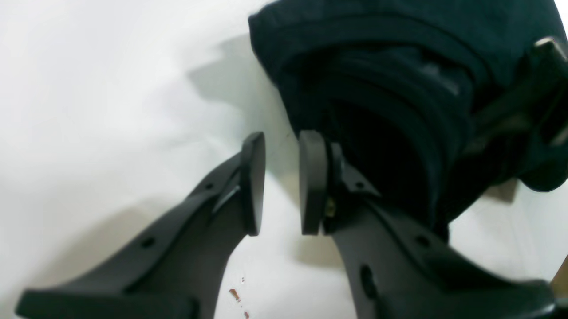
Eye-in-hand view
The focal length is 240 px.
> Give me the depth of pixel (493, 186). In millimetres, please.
207
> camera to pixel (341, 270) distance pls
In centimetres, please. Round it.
18
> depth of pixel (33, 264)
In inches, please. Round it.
6
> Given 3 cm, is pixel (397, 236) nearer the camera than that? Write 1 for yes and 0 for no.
0
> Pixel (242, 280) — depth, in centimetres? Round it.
17
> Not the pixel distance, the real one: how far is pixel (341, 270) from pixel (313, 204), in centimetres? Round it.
12
